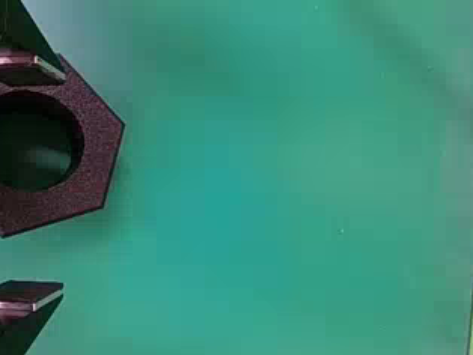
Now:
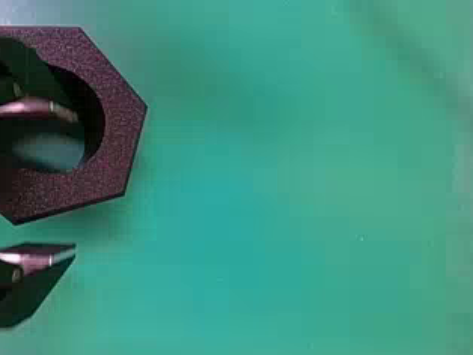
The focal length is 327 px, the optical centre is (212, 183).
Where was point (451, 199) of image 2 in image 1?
[438, 189]
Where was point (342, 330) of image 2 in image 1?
[326, 316]
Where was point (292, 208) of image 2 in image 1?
[279, 200]
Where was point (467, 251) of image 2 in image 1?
[453, 240]
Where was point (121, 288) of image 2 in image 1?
[111, 279]
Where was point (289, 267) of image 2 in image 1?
[275, 257]
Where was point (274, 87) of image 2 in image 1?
[261, 81]
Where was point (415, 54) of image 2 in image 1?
[405, 44]
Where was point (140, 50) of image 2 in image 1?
[126, 47]
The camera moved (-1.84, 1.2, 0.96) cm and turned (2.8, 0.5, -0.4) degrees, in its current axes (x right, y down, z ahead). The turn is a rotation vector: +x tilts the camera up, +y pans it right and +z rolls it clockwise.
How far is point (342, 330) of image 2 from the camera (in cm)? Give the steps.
Match in image 1: (326, 316)
Lens distortion: small
Without the rotation = (326, 316) rotated by (-2.8, -0.5, 0.4) degrees = (324, 335)
Disparity in x = 324 - 342 = -18 px
Pixels from centre = 324 - 212 = 112 px
Depth = (focal length * move right - pixels from centre * move ahead) / disparity = (327 * (-1.84) - 112 * 0.96) / (-18) = (-601.68 - 107.52) / (-18) = -709.2 / (-18) = 39.4 cm
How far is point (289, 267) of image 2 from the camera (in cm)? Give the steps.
Match in image 1: (275, 257)
Lens distortion: small
Without the rotation = (275, 257) rotated by (-2.8, -0.5, 0.4) degrees = (272, 274)
Disparity in x = 272 - 289 = -17 px
Pixels from centre = 272 - 212 = 60 px
Depth = (focal length * move right - pixels from centre * move ahead) / disparity = (327 * (-1.84) - 60 * 0.96) / (-17) = (-601.68 - 57.6) / (-17) = -659.28 / (-17) = 38.8 cm
